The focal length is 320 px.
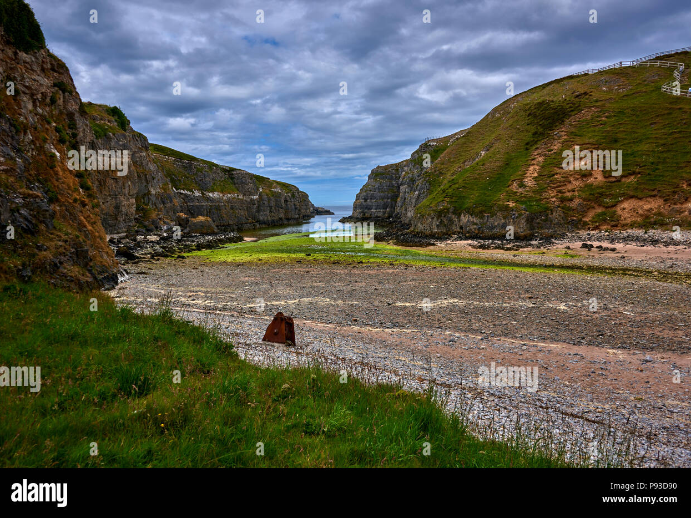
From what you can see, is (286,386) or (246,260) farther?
(246,260)

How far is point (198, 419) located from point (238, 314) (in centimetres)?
1618

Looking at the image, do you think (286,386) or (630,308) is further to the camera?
(630,308)

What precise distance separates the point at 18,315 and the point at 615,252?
5685 centimetres

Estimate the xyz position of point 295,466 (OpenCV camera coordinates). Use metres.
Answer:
(-0.65, 2.68, 4.18)

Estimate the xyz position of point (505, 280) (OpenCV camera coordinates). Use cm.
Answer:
(1503, 207, 3058)

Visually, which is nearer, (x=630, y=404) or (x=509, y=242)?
(x=630, y=404)

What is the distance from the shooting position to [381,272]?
37.7 m

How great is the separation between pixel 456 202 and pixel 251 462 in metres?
79.7

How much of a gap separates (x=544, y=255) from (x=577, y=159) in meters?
42.7

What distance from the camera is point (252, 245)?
65779mm

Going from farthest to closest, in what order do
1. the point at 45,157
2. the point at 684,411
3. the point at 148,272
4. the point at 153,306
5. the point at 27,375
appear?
the point at 148,272
the point at 45,157
the point at 153,306
the point at 684,411
the point at 27,375

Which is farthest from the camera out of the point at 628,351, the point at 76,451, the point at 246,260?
the point at 246,260

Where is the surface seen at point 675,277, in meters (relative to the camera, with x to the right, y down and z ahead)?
(30.22, 1.71, 29.81)

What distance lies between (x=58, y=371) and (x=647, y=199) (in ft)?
254

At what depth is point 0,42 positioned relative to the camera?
23.5 metres

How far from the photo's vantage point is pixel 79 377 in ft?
19.4

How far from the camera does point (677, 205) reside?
52.2 m

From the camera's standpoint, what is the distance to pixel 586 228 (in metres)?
58.6

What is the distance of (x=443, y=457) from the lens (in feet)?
16.5

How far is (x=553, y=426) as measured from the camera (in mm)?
8472

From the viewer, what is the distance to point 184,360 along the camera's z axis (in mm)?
7870

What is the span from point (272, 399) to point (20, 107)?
29.4 m
